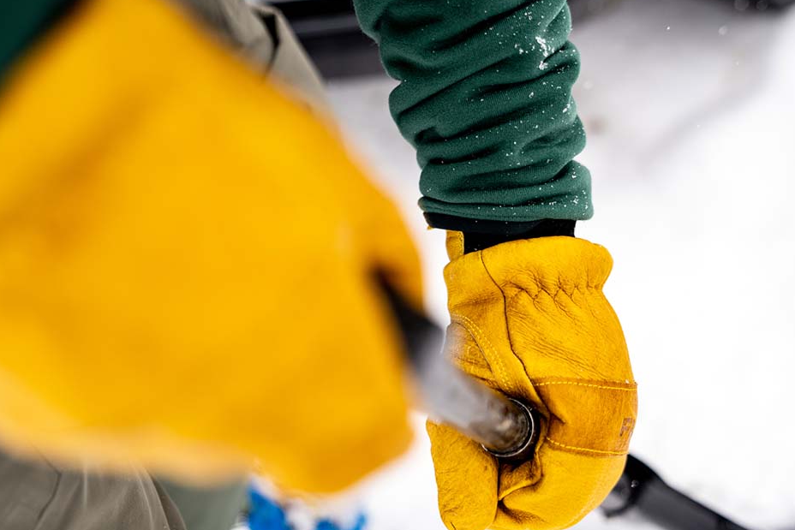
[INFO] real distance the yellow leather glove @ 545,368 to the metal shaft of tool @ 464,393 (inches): 5.3
